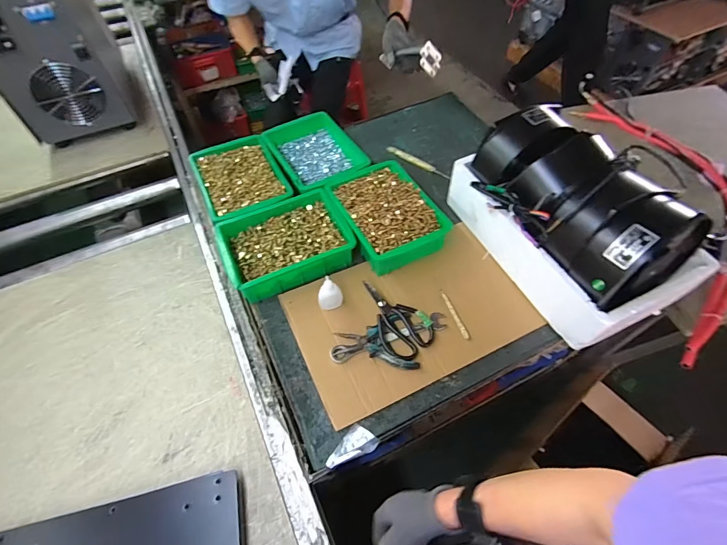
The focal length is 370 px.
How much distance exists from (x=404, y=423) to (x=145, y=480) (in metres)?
0.413

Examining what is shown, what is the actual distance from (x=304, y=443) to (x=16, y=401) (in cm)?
51.7

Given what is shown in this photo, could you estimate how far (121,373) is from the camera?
672 millimetres

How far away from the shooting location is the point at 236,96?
7.444ft

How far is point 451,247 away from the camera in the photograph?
78.6 cm

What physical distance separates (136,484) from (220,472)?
0.433 feet

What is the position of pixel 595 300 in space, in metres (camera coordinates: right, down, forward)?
(0.361, 0.043, 0.576)

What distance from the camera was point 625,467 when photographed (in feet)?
3.433

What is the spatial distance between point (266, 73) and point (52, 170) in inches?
29.33

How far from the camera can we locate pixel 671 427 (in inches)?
53.86

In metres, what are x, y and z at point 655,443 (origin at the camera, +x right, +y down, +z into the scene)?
(0.861, 0.503, 1.086)

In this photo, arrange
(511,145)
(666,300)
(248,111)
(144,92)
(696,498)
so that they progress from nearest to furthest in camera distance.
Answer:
(696,498) → (666,300) → (511,145) → (144,92) → (248,111)

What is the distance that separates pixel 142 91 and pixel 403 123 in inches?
34.97

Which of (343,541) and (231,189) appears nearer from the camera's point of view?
(231,189)

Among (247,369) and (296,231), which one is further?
(296,231)

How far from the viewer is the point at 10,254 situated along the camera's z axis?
1362 millimetres

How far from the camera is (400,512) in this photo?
19.01 inches

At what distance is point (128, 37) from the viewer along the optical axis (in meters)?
1.559

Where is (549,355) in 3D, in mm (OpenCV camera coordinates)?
(506, 227, 1005)

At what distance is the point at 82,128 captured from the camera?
1012 mm

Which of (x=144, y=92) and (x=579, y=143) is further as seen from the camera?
(x=144, y=92)

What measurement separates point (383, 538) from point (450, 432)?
695mm

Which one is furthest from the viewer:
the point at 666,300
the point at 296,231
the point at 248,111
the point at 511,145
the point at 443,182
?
the point at 248,111
